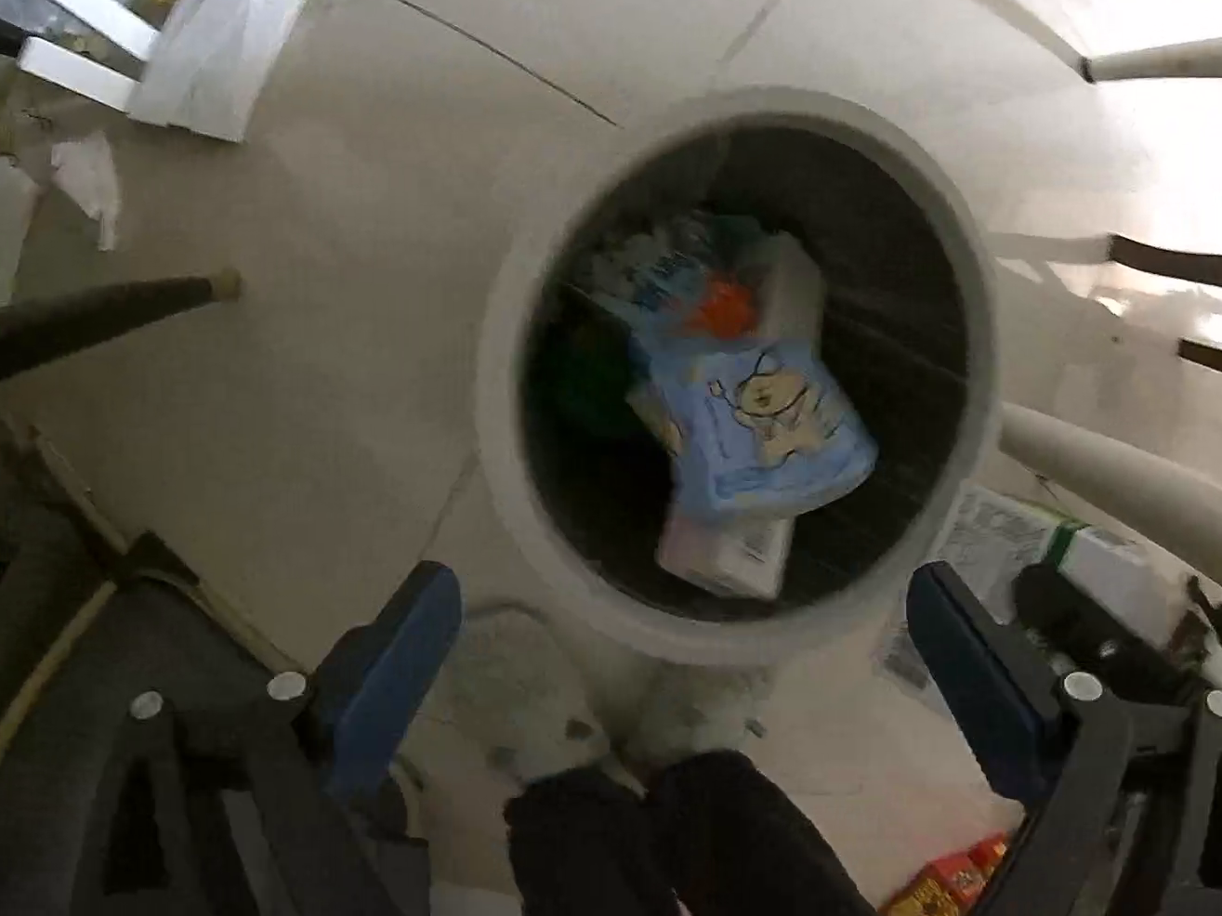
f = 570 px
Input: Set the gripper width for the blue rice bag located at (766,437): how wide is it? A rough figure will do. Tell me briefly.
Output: 9 cm, roughly.
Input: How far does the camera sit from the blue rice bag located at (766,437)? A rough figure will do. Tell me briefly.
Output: Estimated at 23 cm.
